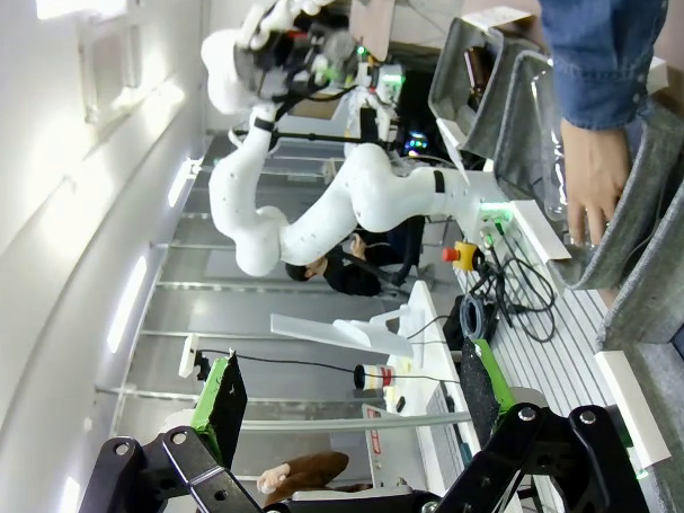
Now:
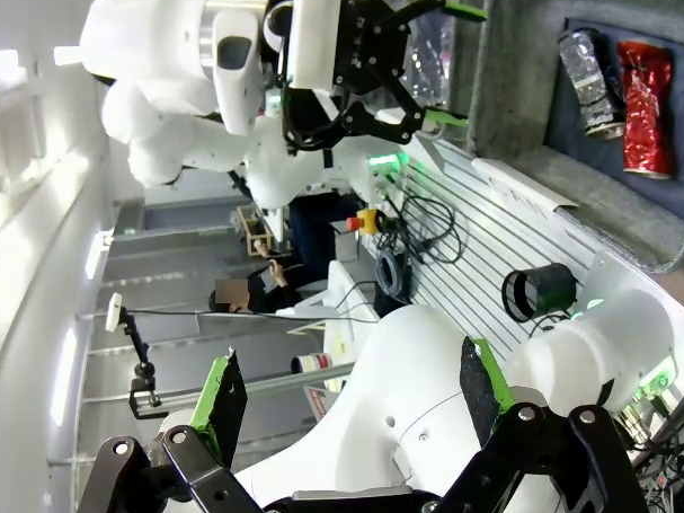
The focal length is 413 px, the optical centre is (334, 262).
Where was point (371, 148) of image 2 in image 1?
[486, 191]
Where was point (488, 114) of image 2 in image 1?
[634, 303]
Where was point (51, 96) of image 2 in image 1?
[151, 25]
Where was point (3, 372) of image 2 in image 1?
[67, 301]
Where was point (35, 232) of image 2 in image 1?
[119, 163]
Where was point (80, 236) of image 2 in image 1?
[167, 164]
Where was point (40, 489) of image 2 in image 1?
[82, 414]
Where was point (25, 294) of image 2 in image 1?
[100, 224]
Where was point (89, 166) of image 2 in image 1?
[185, 96]
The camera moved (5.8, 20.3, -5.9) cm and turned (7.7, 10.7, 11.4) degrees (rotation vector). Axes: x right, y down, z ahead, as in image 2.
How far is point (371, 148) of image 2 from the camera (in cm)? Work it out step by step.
Match in image 1: (486, 191)
Lens distortion: too large to triangulate
Estimated depth ~ 103.5 cm
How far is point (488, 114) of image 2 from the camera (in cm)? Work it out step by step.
Match in image 1: (634, 303)
Lens distortion: too large to triangulate
Estimated depth ~ 42.9 cm
